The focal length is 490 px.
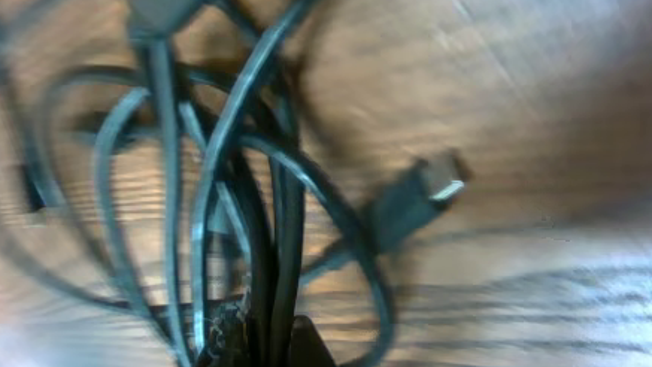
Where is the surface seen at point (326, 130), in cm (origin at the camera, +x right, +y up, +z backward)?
(0.0, 1.2, -11.3)

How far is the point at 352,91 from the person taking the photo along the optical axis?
10.4 centimetres

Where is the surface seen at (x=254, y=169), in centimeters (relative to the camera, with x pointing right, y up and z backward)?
(-1.8, 0.4, -12.2)

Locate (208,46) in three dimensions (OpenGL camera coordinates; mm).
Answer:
(-30, 35, -121)

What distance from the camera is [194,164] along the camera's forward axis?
14.3cm

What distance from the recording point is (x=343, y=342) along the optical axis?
0.143 meters

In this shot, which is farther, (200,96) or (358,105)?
(200,96)

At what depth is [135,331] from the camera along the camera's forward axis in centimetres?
22.5

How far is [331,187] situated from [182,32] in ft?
0.188

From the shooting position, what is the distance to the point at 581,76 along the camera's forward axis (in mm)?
81

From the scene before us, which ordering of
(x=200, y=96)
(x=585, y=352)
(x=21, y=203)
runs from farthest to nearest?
1. (x=21, y=203)
2. (x=200, y=96)
3. (x=585, y=352)

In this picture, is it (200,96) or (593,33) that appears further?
(200,96)

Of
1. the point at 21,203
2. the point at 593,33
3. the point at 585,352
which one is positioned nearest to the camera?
the point at 593,33

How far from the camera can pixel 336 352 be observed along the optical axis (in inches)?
5.80

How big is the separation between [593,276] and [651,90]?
36 millimetres

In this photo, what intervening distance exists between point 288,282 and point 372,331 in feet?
0.153

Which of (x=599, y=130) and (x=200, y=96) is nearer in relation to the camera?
(x=599, y=130)

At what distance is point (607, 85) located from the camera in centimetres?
8.0

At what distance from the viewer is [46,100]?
177 mm

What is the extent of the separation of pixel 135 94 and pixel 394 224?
86 mm

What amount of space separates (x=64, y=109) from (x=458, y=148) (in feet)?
0.481

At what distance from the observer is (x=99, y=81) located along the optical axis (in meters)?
0.153

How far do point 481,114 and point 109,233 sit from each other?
152mm
